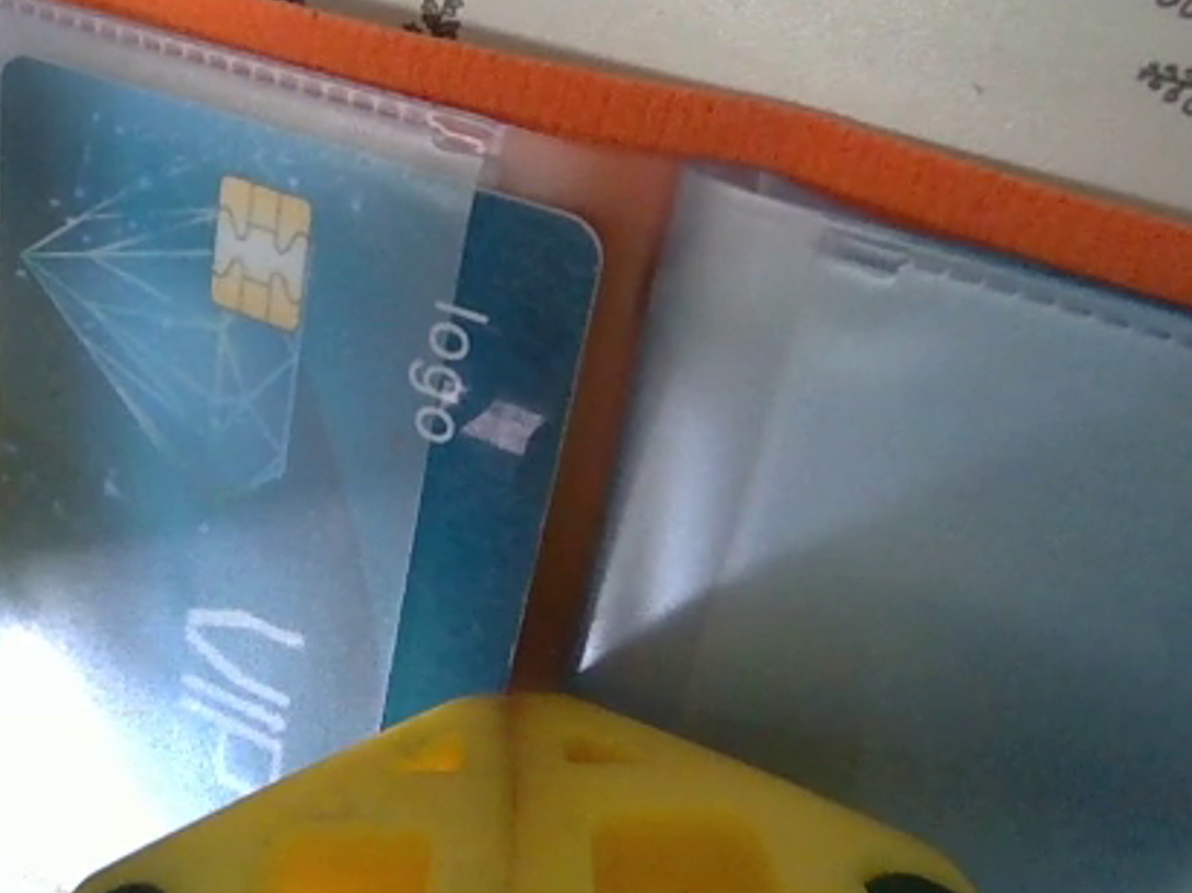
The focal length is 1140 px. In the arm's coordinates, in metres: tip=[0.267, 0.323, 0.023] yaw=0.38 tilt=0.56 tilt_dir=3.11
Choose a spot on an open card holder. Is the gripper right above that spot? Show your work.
Open card holder: at (955, 207)
Where the gripper would land: (571, 690)
Offset right in the image ≈ 0.030 m
Offset up in the image ≈ 0.046 m
Image right, in the arm's axes = (cos(yaw), sin(yaw)) = (cos(0.38), sin(0.38)) = (0.929, 0.371)
Image up, in the arm's axes = (-sin(yaw), cos(yaw)) = (-0.371, 0.929)
Move = offset right * image right + offset up * image up = 0.030 * (0.929, 0.371) + 0.046 * (-0.371, 0.929) = (0.011, 0.054) m
New position = tip + move = (0.267, 0.323) + (0.011, 0.054) = (0.278, 0.377) m
Distance to move = sqrt(0.011^2 + 0.054^2) = 0.055 m
Lined up (within 0.02 m)? 0.055 >= 0.02, so no
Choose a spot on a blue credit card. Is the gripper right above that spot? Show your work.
Blue credit card: at (288, 410)
Where the gripper would land: (571, 690)
Offset right in the image ≈ -0.018 m
Offset up in the image ≈ 0.029 m
Image right, in the arm's axes = (cos(yaw), sin(yaw)) = (cos(0.38), sin(0.38)) = (0.929, 0.371)
Image up, in the arm's axes = (-sin(yaw), cos(yaw)) = (-0.371, 0.929)
Move = offset right * image right + offset up * image up = -0.018 * (0.929, 0.371) + 0.029 * (-0.371, 0.929) = (-0.027, 0.020) m
New position = tip + move = (0.267, 0.323) + (-0.027, 0.020) = (0.240, 0.343) m
Distance to move = sqrt((-0.027)^2 + 0.020^2) = 0.034 m
Lined up (within 0.02 m)? 0.034 >= 0.02, so no
